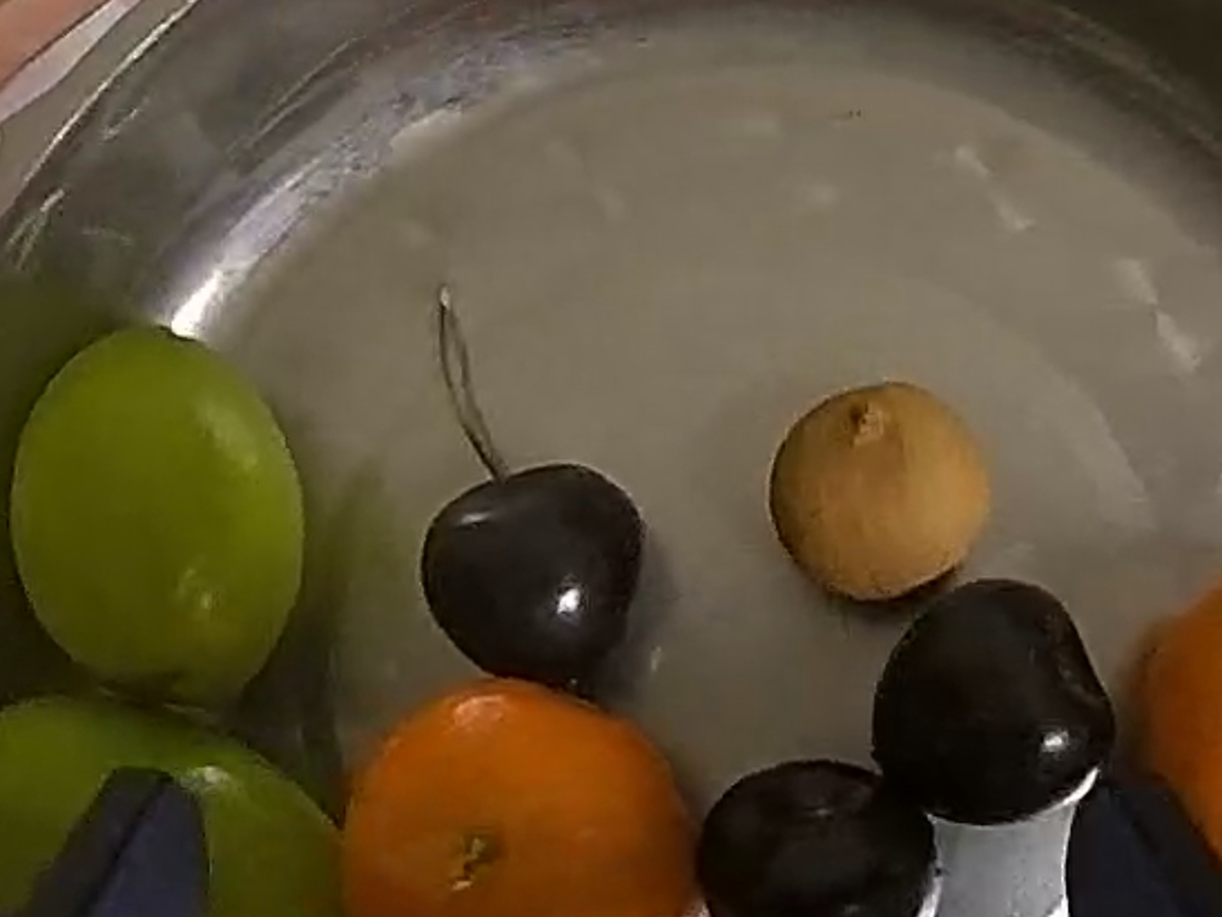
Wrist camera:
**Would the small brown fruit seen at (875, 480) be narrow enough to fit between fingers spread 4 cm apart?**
Yes.

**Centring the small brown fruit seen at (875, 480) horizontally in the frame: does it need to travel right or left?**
Left.

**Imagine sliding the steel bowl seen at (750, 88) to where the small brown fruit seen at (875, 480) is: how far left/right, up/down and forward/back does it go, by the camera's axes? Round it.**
Right: 1 cm, down: 5 cm, back: 4 cm.

